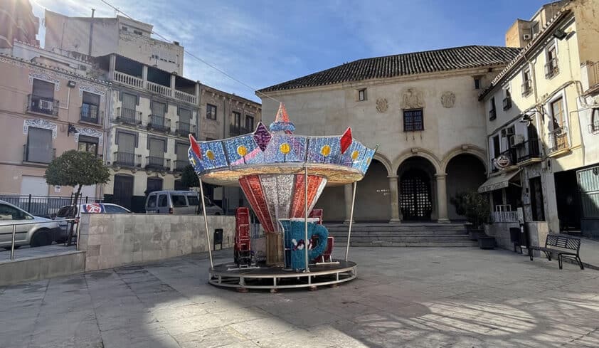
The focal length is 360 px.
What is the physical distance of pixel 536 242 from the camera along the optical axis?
11.4 meters

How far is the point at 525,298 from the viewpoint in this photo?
236 inches

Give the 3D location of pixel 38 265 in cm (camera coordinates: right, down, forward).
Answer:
(-635, 224, 868)

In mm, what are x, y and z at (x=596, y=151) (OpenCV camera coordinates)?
(9532, -708, 11430)

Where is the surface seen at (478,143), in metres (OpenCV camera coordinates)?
(9.76, -1.67, 19.44)

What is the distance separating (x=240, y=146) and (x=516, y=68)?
15.0 m

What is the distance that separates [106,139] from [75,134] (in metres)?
1.79

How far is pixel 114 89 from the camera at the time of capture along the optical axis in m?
24.7

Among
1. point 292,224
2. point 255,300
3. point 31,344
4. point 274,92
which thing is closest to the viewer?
point 31,344

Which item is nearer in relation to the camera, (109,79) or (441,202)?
(441,202)

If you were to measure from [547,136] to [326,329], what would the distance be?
545 inches

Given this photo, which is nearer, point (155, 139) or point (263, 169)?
point (263, 169)

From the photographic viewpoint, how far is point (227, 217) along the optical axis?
16.8 m

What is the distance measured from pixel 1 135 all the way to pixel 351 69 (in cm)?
2165

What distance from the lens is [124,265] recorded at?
10914mm

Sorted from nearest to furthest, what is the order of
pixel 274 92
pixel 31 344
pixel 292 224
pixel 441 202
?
pixel 31 344
pixel 292 224
pixel 441 202
pixel 274 92

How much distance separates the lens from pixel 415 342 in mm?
4020

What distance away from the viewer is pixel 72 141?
22938 millimetres

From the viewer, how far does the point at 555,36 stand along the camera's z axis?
13031mm

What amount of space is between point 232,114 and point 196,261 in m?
22.3

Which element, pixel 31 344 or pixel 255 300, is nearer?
pixel 31 344

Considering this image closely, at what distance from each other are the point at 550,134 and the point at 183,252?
14.8 metres

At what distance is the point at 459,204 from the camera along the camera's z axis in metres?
15.4
